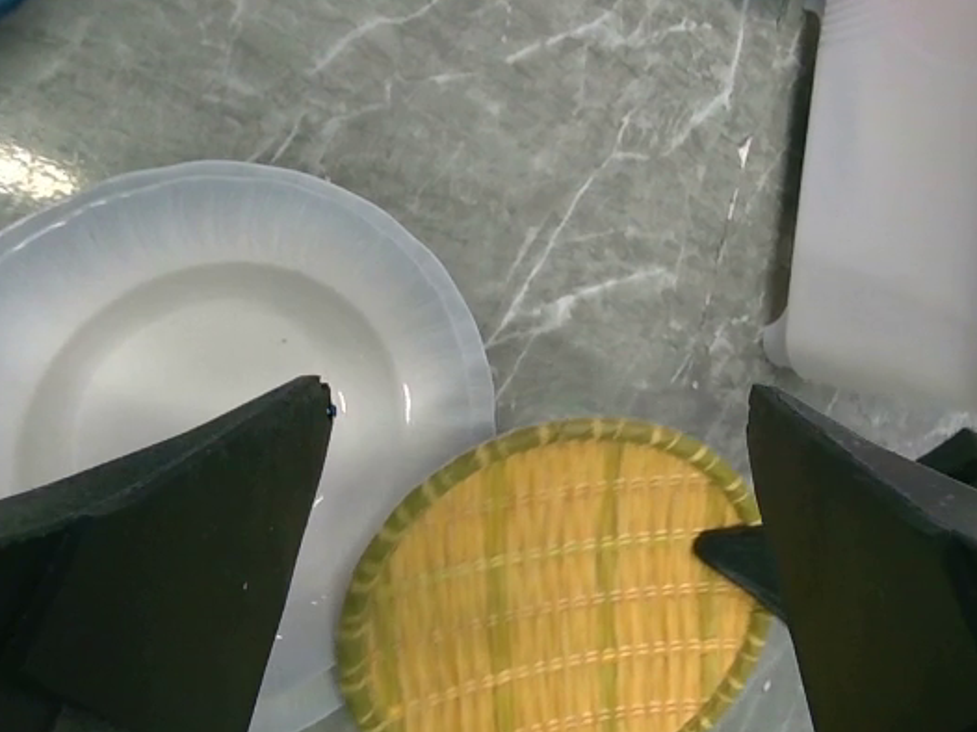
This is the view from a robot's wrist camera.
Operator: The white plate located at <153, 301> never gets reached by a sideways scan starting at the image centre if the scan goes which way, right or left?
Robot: right
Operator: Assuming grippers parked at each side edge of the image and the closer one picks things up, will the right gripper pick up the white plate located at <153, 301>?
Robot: no
